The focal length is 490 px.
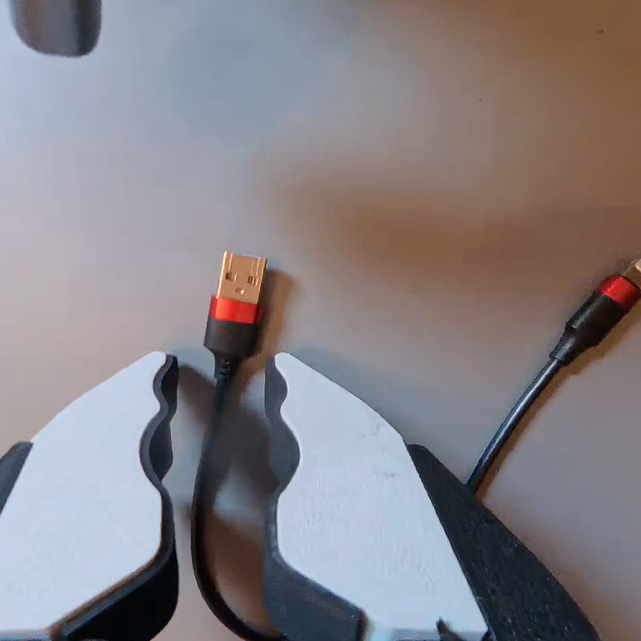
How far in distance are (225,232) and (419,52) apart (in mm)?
67

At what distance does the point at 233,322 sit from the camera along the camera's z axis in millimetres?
136

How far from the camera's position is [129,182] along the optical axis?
13.7 centimetres

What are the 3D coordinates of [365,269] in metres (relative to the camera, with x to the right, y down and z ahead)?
(0.011, -0.013, 0.149)

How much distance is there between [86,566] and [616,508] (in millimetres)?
164

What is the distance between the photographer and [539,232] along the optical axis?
156 mm

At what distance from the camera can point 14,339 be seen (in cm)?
13.3

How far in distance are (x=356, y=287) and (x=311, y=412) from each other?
55mm

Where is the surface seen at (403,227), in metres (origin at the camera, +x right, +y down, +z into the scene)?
(0.021, -0.024, 0.150)

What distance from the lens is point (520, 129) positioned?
153mm

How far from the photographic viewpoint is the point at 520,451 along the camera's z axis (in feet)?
0.527

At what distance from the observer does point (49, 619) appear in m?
0.052

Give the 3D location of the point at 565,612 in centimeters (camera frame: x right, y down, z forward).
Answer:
(3.2, 4.0, 6.8)

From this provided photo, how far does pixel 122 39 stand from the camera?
13.5cm

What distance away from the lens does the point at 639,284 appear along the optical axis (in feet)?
0.527
